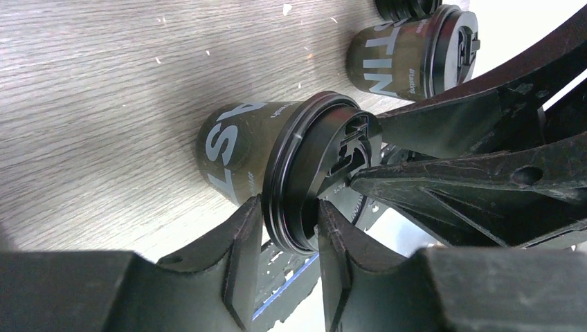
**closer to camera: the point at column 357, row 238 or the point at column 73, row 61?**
The point at column 357, row 238.

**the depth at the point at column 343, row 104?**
15 centimeters.

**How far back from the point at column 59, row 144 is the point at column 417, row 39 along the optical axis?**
10 centimeters.

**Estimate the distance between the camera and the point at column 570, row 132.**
14 centimeters.

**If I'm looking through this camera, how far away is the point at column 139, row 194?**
18 centimeters.

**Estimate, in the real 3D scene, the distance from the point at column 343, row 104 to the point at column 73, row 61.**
14 centimeters.

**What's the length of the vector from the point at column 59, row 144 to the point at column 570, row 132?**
24 centimeters.

